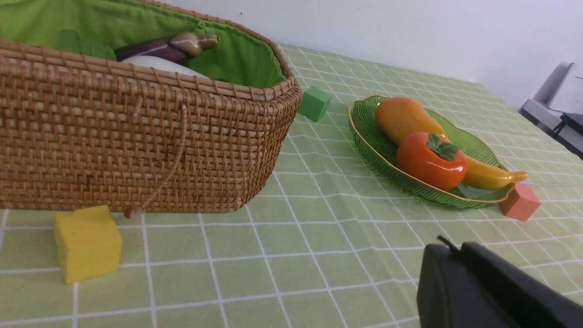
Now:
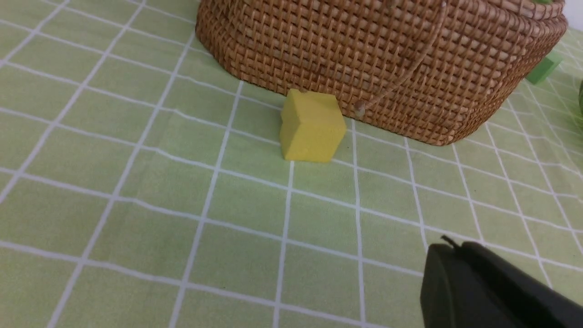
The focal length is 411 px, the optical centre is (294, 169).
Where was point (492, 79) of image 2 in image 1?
[251, 152]
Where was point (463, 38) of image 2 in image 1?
[213, 128]
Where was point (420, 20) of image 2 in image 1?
[168, 122]
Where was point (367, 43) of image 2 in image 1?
[126, 149]
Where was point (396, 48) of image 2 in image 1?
[157, 147]
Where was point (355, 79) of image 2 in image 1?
[128, 180]
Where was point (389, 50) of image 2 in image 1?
[150, 150]
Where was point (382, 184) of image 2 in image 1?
[180, 271]
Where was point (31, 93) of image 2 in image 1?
out of view
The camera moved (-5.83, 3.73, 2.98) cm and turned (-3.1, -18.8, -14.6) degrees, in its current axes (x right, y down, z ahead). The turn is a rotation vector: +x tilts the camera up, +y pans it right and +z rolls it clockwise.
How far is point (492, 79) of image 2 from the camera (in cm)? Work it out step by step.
Same point in image 1: (251, 152)
Lens distortion: small
With the camera's turn undone = (251, 152) rotated by (3.1, 18.8, 14.6) degrees = (395, 136)
Disparity in x = 395 - 492 = -97 px
Pixels from centre = 395 - 294 = 101 px
Depth = (focal length × move right - pixels from centre × move ahead) / disparity = (411 × (-5.83) - 101 × 2.98) / (-97) = (-2396.13 - 300.98) / (-97) = -2697.11 / (-97) = 27.8 cm
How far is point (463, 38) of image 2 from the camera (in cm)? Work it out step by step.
Same point in image 1: (213, 128)
Lens distortion: small
With the camera's turn undone = (213, 128) rotated by (3.1, 18.8, 14.6) degrees = (364, 104)
Disparity in x = 364 - 463 = -99 px
Pixels from centre = 364 - 294 = 70 px
Depth = (focal length × move right - pixels from centre × move ahead) / disparity = (411 × (-5.83) - 70 × 2.98) / (-99) = (-2396.13 - 208.6) / (-99) = -2604.73 / (-99) = 26.3 cm
